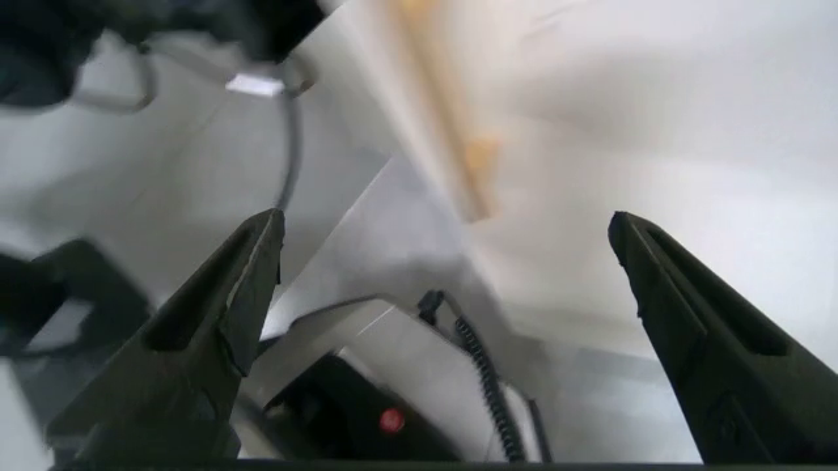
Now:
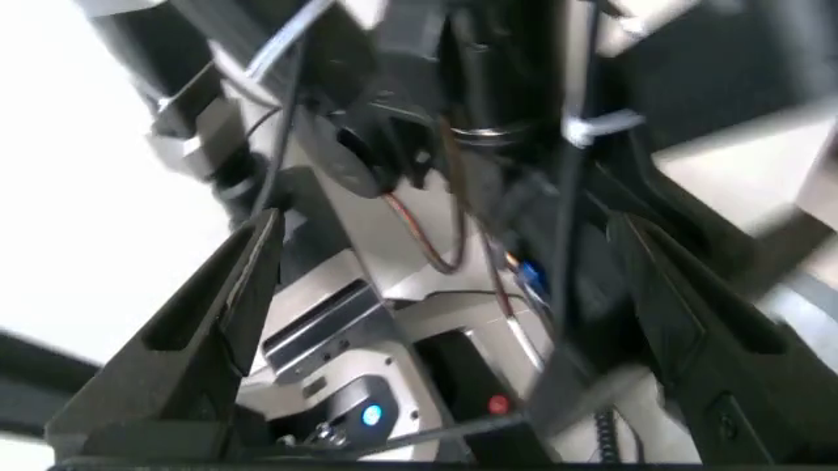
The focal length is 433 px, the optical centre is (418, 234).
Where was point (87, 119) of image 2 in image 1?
out of view
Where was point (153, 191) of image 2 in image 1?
out of view
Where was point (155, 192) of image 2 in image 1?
out of view
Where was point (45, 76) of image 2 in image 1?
out of view
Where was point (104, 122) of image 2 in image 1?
out of view
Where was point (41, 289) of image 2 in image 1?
out of view
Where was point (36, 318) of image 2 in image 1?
out of view
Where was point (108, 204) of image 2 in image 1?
out of view
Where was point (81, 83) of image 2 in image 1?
out of view
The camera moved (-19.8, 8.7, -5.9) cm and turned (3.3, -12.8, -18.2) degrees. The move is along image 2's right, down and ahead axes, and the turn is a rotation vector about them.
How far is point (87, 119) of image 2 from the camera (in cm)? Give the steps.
Same point in image 1: out of view, so can't triangulate
Depth ≈ 57.5 cm
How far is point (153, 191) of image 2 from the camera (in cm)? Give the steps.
Same point in image 1: out of view, so can't triangulate
Depth ≈ 67.2 cm
